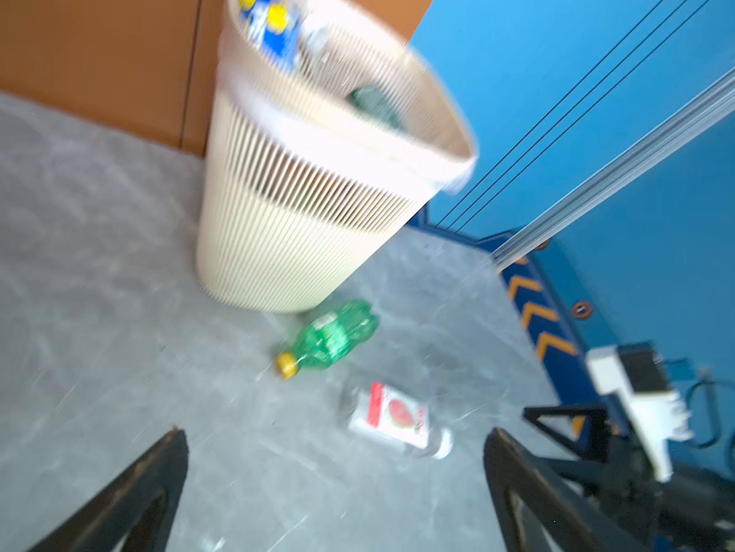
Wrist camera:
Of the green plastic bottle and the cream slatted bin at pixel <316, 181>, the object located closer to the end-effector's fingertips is the cream slatted bin.
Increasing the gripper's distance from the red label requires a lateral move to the left.
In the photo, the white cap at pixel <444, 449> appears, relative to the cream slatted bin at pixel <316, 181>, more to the right.
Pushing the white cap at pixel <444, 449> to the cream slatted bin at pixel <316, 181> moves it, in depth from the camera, closer
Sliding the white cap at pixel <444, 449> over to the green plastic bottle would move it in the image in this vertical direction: up.
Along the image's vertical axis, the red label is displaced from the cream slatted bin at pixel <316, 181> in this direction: down.
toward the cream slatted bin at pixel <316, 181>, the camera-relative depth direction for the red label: closer
